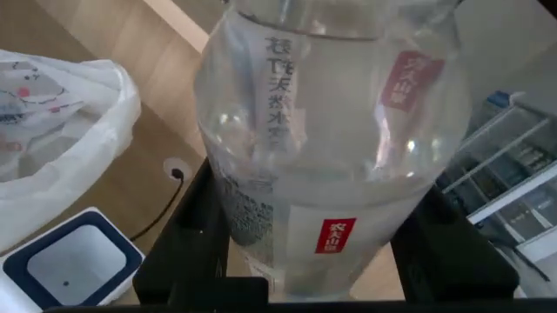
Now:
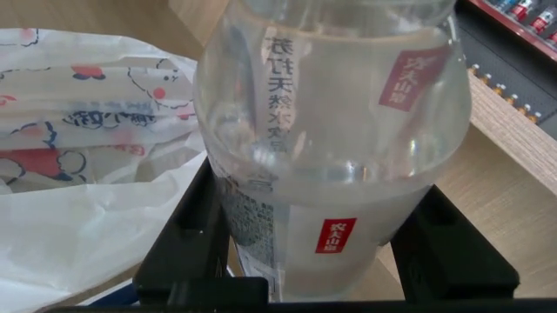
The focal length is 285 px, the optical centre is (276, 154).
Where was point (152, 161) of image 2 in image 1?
[32, 154]
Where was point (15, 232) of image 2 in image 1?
out of view
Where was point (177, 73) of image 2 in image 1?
[38, 72]
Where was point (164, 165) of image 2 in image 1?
[44, 157]
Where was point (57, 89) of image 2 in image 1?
out of view
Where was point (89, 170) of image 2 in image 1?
out of view
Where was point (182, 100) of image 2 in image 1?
[50, 95]
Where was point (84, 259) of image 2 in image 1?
out of view
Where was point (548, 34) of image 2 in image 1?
out of view
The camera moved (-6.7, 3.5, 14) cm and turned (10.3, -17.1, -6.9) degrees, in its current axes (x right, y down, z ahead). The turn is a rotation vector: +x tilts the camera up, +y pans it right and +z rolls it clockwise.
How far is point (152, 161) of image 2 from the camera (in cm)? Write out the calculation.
In image 1: (32, 154)
Lens distortion: small
Corrected for the turn = (32, 154) rotated by (-10.3, 17.1, 6.9) degrees = (150, 181)
Shift in y = 181 − 161 = 20 px
Pixels from centre = 181 − 154 = 27 px
Depth = (focal length × move down − pixels from centre × move ahead) ÷ shift = (285 × 3.5 − 27 × 14) ÷ 20 = (997.5 − 378) ÷ 20 = 619.5 ÷ 20 = 31.0 cm
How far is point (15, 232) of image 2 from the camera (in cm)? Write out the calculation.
In image 1: out of view, so can't triangulate
Estimated depth ≈ 14.0 cm
